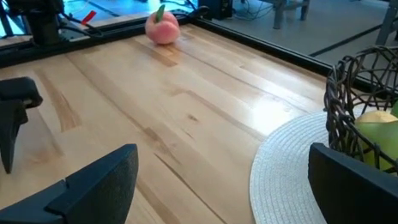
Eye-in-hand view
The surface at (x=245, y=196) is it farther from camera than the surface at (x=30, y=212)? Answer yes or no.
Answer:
Yes.
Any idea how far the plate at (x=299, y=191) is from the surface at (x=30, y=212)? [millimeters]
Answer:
Roughly 286 mm.
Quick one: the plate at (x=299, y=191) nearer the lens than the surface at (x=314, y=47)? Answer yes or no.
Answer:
Yes.
